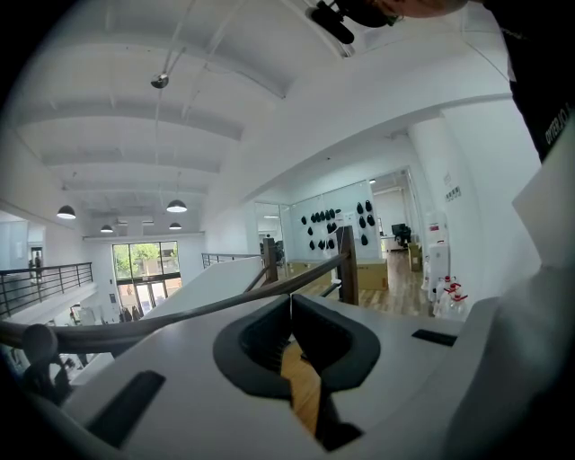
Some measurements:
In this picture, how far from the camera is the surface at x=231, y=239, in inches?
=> Somewhere near 146.7 inches.
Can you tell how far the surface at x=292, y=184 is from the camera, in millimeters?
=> 4113 millimeters, roughly.
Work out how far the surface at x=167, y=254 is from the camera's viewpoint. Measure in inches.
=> About 207.3 inches.
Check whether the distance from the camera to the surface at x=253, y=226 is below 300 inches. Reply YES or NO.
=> YES
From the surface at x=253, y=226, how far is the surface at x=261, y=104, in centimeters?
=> They're about 265.7 centimeters apart.
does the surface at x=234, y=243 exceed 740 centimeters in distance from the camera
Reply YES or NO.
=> NO
